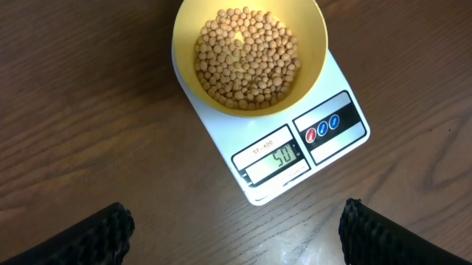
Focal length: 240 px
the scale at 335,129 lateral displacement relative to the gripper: 10 centimetres right
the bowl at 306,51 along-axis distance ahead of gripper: 15 centimetres
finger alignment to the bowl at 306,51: 6 centimetres right, then 4 centimetres up
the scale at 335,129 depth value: 25 centimetres
